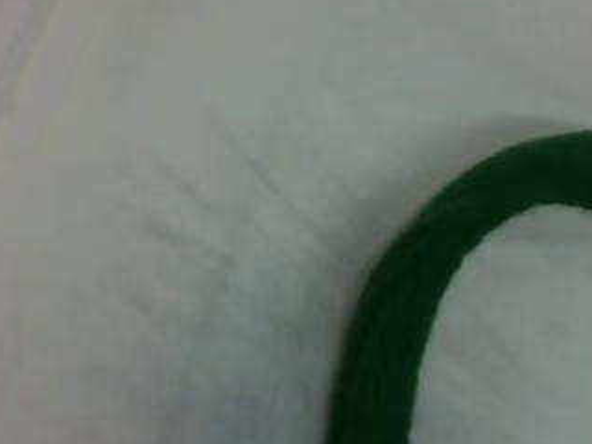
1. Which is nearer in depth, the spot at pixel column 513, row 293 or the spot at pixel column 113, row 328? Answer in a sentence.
Weighing the spot at pixel column 513, row 293 against the spot at pixel column 113, row 328 for camera distance, the nearer is the spot at pixel column 113, row 328.
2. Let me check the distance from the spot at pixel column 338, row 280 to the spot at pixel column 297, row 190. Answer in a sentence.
The spot at pixel column 338, row 280 and the spot at pixel column 297, row 190 are 20 millimeters apart.
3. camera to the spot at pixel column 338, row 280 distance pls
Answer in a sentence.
The distance from the camera to the spot at pixel column 338, row 280 comes out to 224 millimeters.
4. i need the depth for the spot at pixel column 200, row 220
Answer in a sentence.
The z-distance from the camera to the spot at pixel column 200, row 220 is 216 millimeters.
